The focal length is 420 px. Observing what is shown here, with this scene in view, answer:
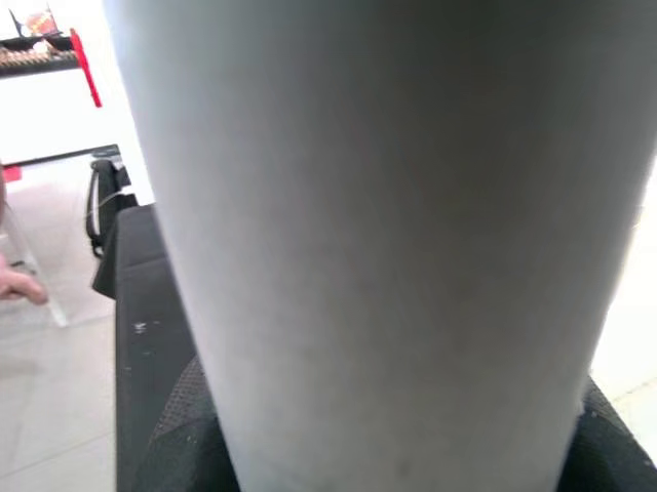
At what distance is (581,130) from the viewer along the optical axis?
3.9cm

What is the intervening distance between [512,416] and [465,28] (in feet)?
0.154

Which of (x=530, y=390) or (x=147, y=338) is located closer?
(x=530, y=390)

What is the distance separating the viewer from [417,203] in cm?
4.1

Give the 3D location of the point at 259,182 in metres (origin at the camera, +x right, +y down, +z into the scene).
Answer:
(-0.007, -0.006, 0.042)

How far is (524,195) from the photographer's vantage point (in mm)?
41

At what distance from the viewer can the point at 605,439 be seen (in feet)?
0.198

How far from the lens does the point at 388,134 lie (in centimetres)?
3.8

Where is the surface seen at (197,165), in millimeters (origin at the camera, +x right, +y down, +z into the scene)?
(-14, -8, 44)

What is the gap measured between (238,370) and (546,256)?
0.040 meters

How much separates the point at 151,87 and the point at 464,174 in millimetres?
33

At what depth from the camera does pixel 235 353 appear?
54 millimetres

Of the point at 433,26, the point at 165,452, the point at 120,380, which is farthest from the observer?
the point at 120,380

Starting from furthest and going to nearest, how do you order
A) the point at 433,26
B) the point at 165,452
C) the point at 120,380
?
the point at 120,380 → the point at 165,452 → the point at 433,26

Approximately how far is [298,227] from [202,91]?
16mm

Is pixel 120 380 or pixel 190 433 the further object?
pixel 120 380

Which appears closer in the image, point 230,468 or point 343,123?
point 343,123

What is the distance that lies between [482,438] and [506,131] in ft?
0.132

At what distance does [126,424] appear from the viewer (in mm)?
233

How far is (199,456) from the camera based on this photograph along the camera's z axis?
0.194ft

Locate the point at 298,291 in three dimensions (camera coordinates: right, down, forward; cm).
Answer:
(-0.3, 0.6, 4.6)

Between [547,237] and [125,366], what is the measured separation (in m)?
0.286

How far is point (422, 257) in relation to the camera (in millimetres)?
43
